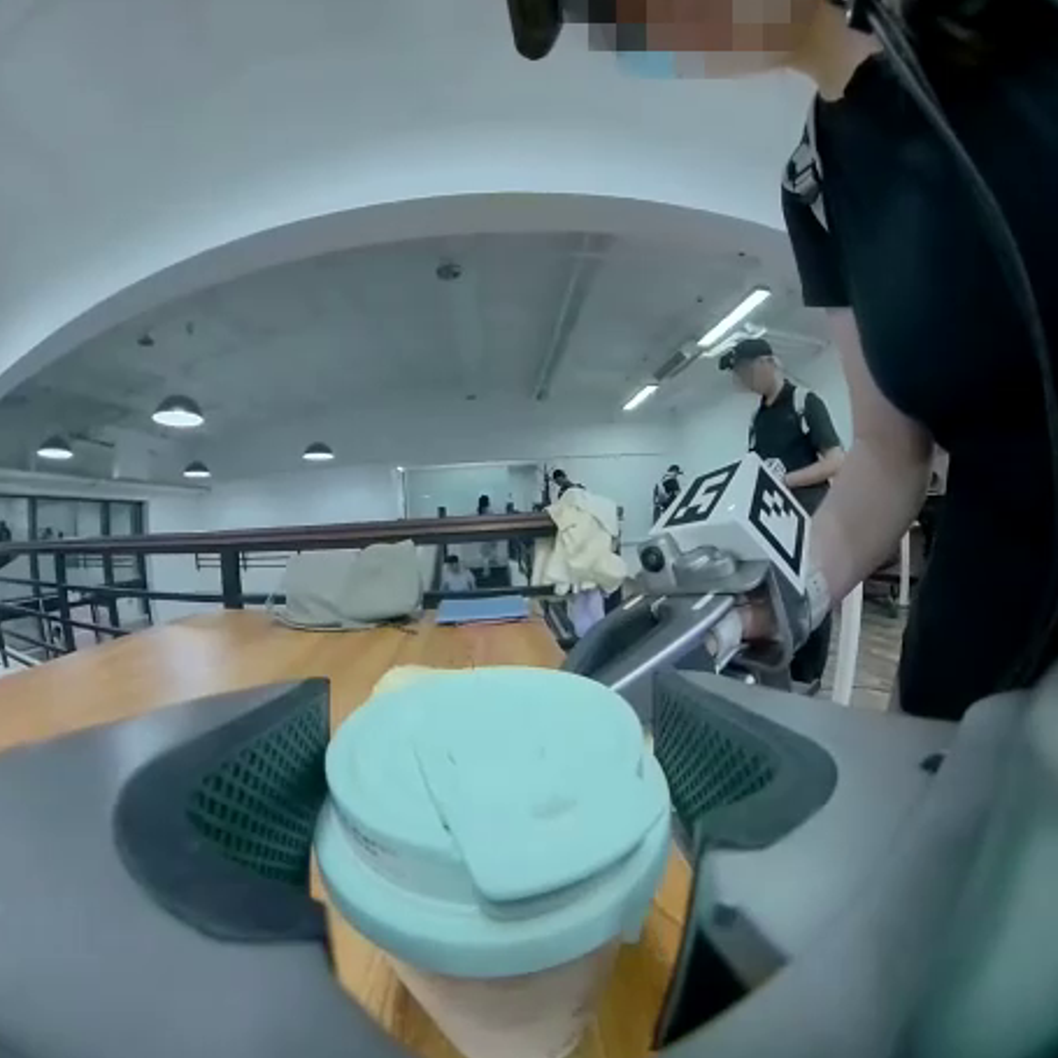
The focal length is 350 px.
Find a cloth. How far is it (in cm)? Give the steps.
Position in the image: (580, 563)
Endpoints: (580, 489), (580, 589)
Size in the image = 589 - 489 = 100 px
Real size: about 28.5 cm
Depth = focal length * real size / size in the image = 350 * 28.5 / 100 = 99.8 cm
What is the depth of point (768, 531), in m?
0.16
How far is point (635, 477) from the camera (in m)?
6.12
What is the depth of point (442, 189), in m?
1.03
